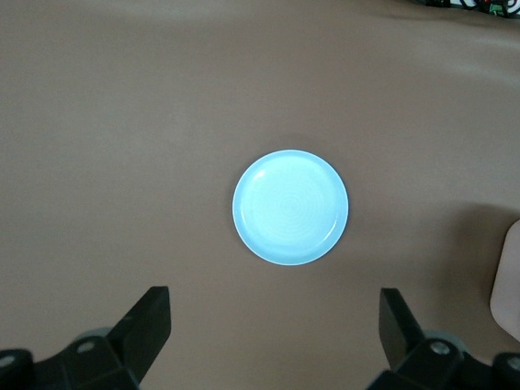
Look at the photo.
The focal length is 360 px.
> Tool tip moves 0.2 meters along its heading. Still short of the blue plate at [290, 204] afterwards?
Yes.
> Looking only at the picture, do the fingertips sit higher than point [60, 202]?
No.
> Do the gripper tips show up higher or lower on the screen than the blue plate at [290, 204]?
Lower.
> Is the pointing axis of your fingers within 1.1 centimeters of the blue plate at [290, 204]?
No.
